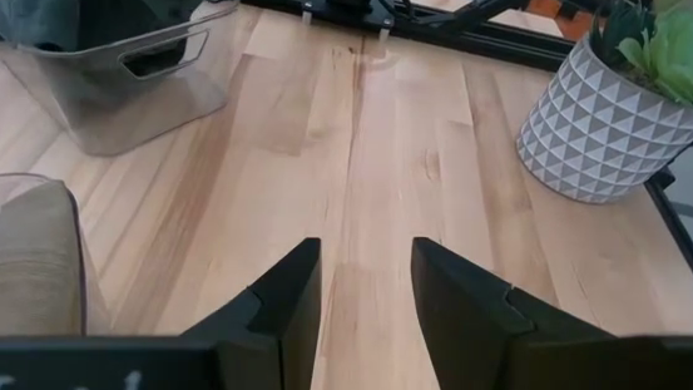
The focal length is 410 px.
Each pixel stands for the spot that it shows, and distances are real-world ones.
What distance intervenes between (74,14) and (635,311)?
50.8cm

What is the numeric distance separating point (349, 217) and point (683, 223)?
0.363 m

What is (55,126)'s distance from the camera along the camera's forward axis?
0.350 metres

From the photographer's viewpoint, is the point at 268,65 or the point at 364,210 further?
the point at 268,65

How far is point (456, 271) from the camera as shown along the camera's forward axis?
0.083 metres

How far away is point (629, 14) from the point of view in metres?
0.342

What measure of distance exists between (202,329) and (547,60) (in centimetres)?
66.2

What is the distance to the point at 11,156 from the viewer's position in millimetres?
322

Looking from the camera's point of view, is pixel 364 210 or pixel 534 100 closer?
pixel 364 210

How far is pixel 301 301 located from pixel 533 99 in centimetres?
55.6

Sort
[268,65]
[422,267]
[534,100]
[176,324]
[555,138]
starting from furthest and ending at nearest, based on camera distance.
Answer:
[534,100], [268,65], [555,138], [176,324], [422,267]

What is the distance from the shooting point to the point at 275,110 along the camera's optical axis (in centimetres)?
42.4

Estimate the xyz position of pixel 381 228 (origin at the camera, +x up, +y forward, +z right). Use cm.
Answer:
(-2.9, 35.3, 3.0)

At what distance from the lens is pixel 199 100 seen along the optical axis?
1.272 feet

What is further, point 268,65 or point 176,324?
point 268,65

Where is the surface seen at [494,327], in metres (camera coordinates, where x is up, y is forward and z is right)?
(-0.020, 0.063, 0.023)

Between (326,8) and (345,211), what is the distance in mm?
331

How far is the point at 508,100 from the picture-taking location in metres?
0.530

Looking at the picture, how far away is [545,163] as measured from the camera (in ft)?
1.380

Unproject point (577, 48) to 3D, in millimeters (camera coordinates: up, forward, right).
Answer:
(137, 382, 215)

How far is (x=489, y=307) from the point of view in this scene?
0.068 meters

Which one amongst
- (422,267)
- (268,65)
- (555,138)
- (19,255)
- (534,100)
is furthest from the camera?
(534,100)

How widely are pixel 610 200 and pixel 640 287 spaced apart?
3.70 inches
